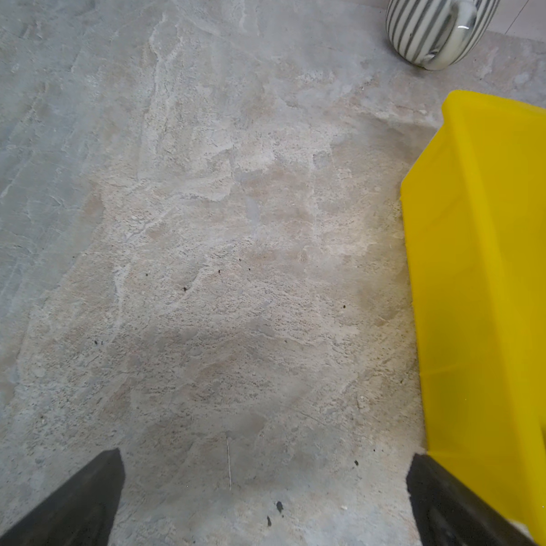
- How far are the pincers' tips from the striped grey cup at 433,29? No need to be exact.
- That's about 35 centimetres.
